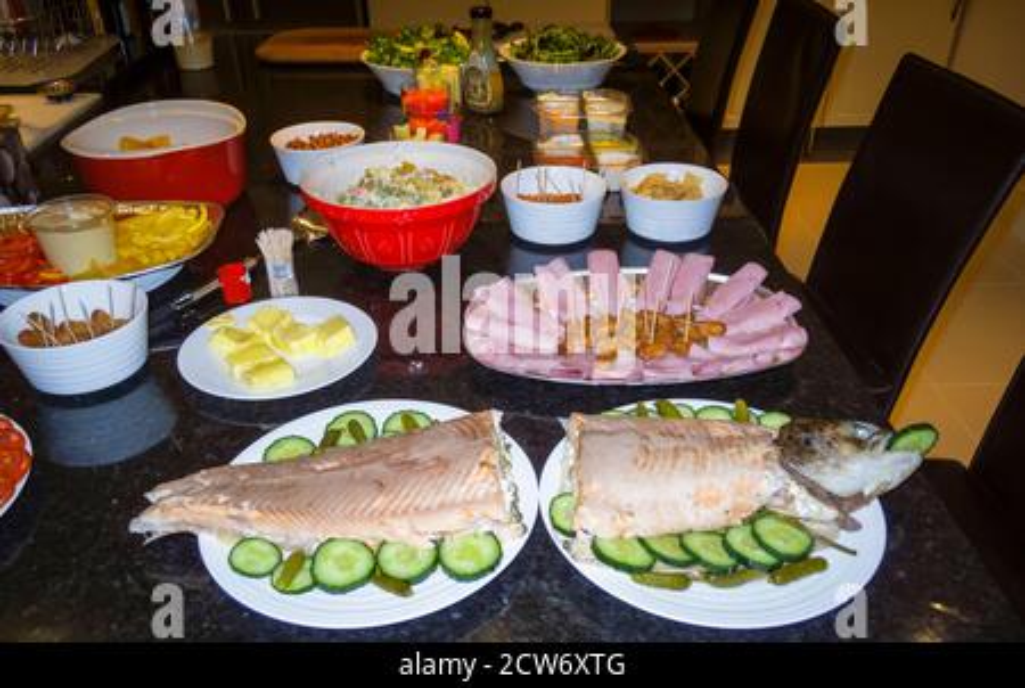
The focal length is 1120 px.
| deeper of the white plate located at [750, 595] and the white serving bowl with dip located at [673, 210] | The white serving bowl with dip. |
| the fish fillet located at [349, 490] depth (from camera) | 37.8 inches. |
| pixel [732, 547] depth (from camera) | 36.9 inches. |
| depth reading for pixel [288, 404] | 45.1 inches. |
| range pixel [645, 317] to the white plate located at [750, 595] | 14.3 inches. |
